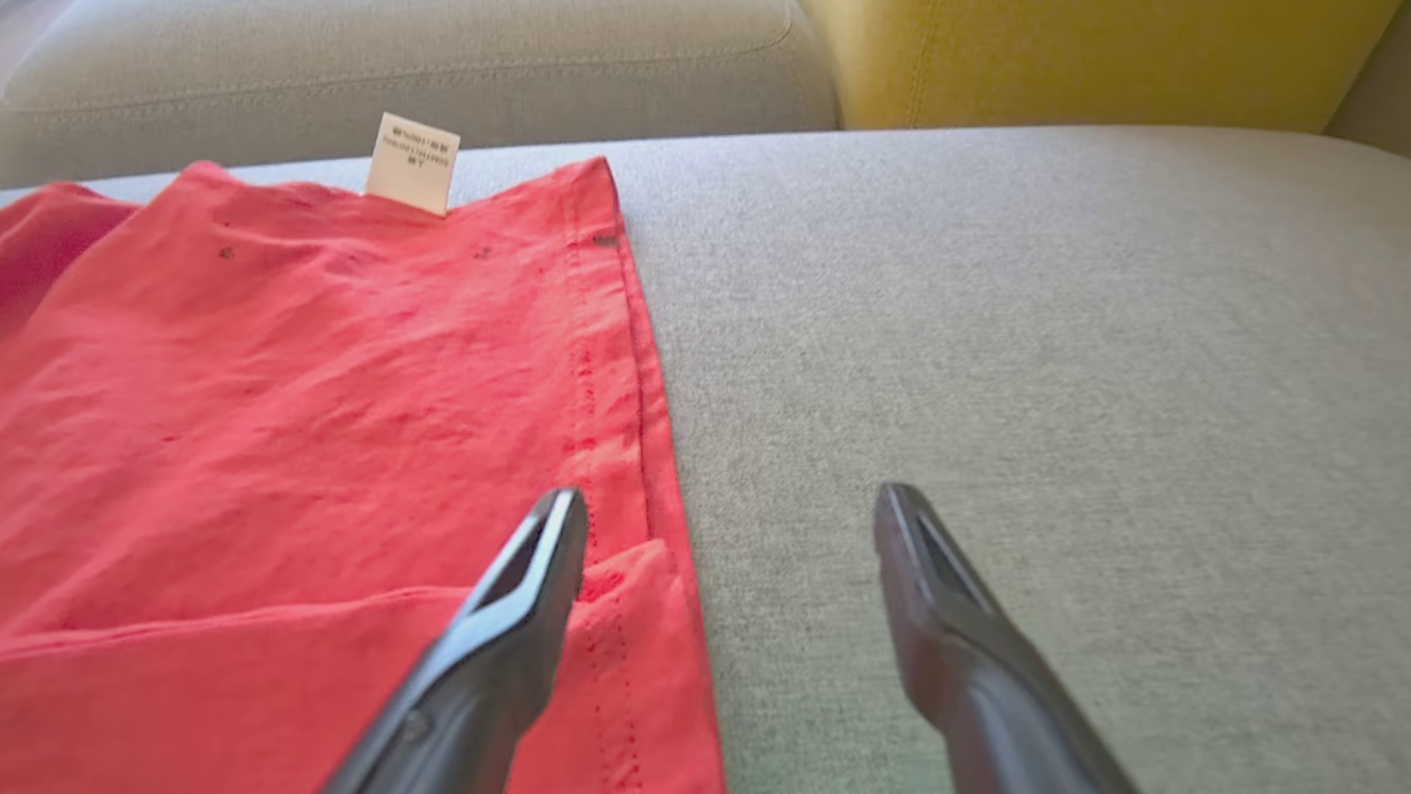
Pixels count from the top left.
How wide does the white label measure (cm)?
2.6

Camera distance of the red garment (cm)?
17.3

Work out how far the white label is from the camera's viewpoint. Report lengths in cm.
24.8

